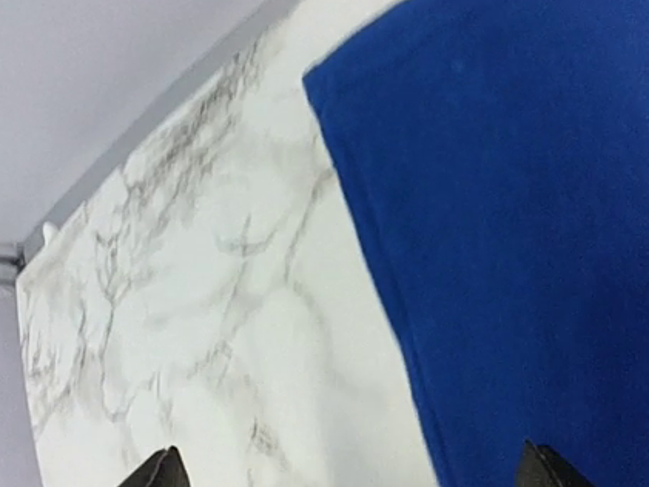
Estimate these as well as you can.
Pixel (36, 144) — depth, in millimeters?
About 273 mm
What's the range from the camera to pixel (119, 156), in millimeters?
About 268 mm
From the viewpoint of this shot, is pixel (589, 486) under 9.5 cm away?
Yes
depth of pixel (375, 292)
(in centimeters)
About 15.2 cm
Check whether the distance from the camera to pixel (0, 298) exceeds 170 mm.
Yes
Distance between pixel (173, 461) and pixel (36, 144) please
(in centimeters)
About 25.0 cm
